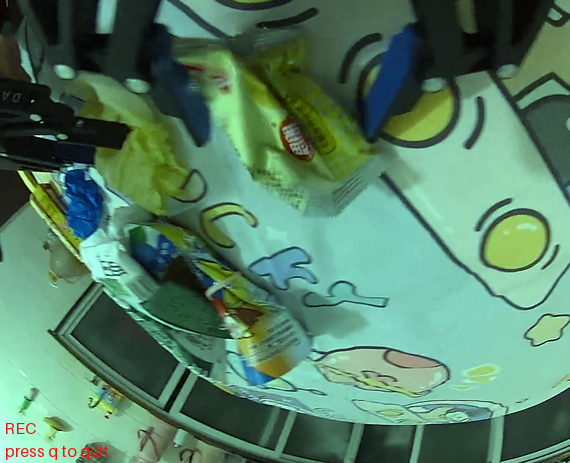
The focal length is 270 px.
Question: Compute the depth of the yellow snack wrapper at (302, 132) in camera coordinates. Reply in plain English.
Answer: 0.098 m.

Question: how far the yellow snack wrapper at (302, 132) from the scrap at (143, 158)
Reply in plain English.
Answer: Somewhere around 0.099 m.

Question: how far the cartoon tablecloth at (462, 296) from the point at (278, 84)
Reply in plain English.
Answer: It's about 0.172 m.

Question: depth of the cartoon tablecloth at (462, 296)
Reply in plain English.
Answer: It's about 0.154 m away.

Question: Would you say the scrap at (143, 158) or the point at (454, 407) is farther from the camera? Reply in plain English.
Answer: Probably the point at (454, 407).

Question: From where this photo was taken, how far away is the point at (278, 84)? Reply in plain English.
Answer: Approximately 0.091 m.

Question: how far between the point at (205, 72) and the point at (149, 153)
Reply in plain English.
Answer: Best guess: 0.077 m.

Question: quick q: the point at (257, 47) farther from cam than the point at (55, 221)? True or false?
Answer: False

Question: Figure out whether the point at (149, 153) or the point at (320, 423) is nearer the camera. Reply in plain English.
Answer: The point at (149, 153) is in front.

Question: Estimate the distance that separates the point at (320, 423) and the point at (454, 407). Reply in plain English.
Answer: It's about 1.306 m.

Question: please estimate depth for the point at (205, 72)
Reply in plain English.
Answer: 0.082 m.

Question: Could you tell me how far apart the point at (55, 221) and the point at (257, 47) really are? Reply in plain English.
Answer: ~0.350 m

